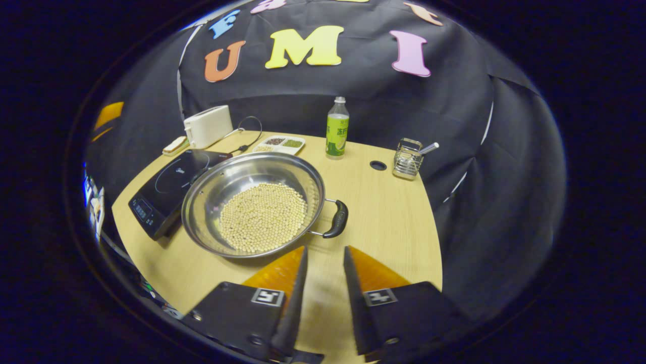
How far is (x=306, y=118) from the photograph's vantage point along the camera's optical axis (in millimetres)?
686

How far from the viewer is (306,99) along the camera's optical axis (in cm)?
62.3

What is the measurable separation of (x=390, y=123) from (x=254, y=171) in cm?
60.5

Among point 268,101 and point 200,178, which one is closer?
point 200,178

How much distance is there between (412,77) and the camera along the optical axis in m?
0.453

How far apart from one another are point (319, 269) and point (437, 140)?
777 mm

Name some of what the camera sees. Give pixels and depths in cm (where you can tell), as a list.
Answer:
- wide steel pot [212,187]: 29.1 cm
- green bottle [337,129]: 43.6 cm
- wire holder [407,159]
- black induction cooktop [166,184]

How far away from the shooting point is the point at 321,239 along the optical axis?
282 mm

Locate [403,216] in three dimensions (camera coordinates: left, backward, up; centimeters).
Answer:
(-17.7, -33.0, -7.6)

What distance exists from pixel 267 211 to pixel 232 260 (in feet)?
0.422

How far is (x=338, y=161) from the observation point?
19.85 inches

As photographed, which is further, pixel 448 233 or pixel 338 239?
pixel 448 233

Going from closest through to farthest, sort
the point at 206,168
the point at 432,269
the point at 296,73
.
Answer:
the point at 432,269, the point at 206,168, the point at 296,73

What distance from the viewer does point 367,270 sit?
9.7 centimetres

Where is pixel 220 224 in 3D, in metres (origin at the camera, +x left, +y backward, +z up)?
(0.201, -0.260, -0.084)

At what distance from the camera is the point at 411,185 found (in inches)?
16.55

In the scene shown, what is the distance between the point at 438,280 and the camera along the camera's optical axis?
0.195 metres

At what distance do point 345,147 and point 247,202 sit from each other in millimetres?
419
